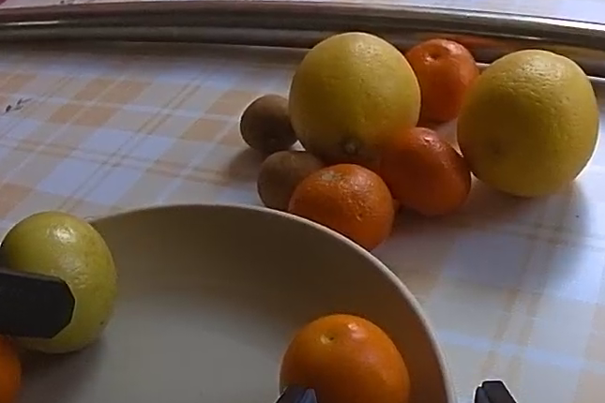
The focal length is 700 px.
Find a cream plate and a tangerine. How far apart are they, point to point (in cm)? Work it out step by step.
Cream plate: pixel (217, 283), depth ≈ 24.3 cm
Tangerine: pixel (425, 173), depth ≈ 25.7 cm
Difference in the image plane ≈ 8.4 cm
Depth difference = 25.7 - 24.3 = 1.4 cm
Total distance = sqrt(difference in the image plane^2 + depth difference^2) = sqrt(8.4^2 + 1.4^2) = 8.5 cm
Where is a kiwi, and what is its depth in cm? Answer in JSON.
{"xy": [264, 123], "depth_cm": 30.8}
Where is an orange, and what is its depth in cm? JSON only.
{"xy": [346, 359], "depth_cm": 17.1}
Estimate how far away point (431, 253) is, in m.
0.26
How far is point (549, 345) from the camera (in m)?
0.22
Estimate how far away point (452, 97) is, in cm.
31.1
